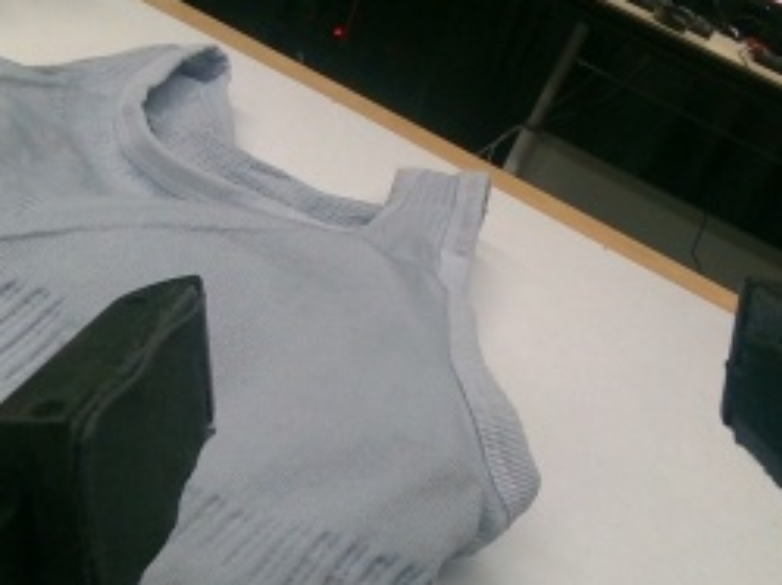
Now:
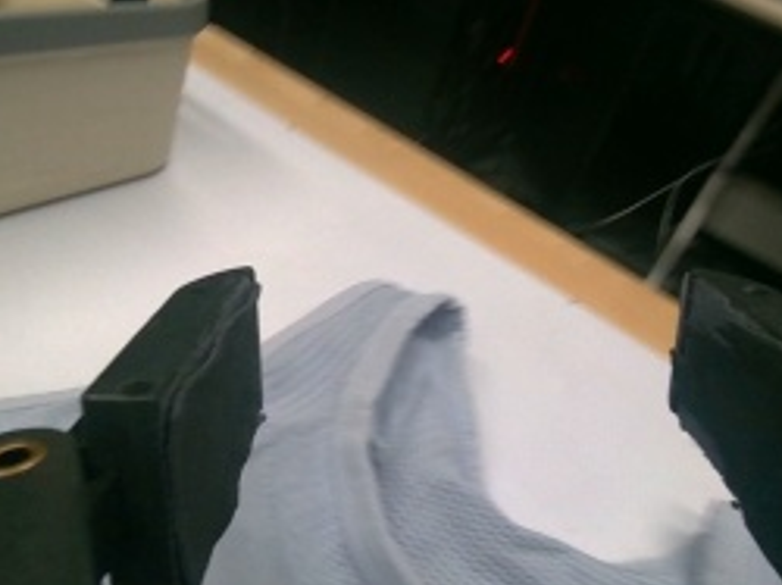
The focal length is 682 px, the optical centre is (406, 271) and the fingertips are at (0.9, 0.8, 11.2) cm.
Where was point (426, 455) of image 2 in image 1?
[190, 124]
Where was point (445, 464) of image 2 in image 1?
[204, 131]
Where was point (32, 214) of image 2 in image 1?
out of view
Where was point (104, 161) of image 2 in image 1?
out of view
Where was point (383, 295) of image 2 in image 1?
[165, 48]
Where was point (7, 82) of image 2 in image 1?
out of view
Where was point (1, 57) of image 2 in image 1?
out of view
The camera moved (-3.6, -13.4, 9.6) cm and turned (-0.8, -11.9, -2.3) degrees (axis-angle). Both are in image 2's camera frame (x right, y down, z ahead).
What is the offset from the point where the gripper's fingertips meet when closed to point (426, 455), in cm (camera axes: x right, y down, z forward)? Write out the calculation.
In image 1: (190, 124)
Lens distortion: small
Corrected for the turn = (190, 124) rotated by (0.8, 11.9, 2.3) degrees = (344, 115)
Parallax in y = 115 − 455 = -340 px
Pixels from centre = 115 − 271 = -156 px
Depth = (focal length × move down − pixels from centre × move ahead) / parallax = (682 × (-13.4) − (-156) × 9.6) / (-340) = (-9138.8 − (-1497.6)) / (-340) = -7641.2 / (-340) = 22.5 cm
Right of the camera = (x − centre x) × depth / focal length = (426 − 406) × 22.5 / 682 = 0.7 cm
Down from the camera = (y − centre y) × depth / focal length = (455 − 271) × 22.5 / 682 = 6.1 cm
From the fingertips = (right, down, depth) − fingertips = (0.7, 6.1, 22.5) − (0.9, 0.8, 11.2) = (-0.2, 5.3, 11.3) cm
Between the fingers? no
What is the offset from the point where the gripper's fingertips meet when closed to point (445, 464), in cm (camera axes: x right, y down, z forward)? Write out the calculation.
In image 1: (204, 131)
Lens distortion: small
Corrected for the turn = (204, 131) rotated by (0.8, 11.9, 2.3) degrees = (356, 122)
Parallax in y = 122 − 464 = -342 px
Pixels from centre = 122 − 271 = -149 px
Depth = (focal length × move down − pixels from centre × move ahead) / parallax = (682 × (-13.4) − (-149) × 9.6) / (-342) = (-9138.8 − (-1430.4)) / (-342) = -7708.4 / (-342) = 22.5 cm
Right of the camera = (x − centre x) × depth / focal length = (445 − 406) × 22.5 / 682 = 1.3 cm
Down from the camera = (y − centre y) × depth / focal length = (464 − 271) × 22.5 / 682 = 6.4 cm
From the fingertips = (right, down, depth) − fingertips = (1.3, 6.4, 22.5) − (0.9, 0.8, 11.2) = (0.4, 5.6, 11.3) cm
Between the fingers? no
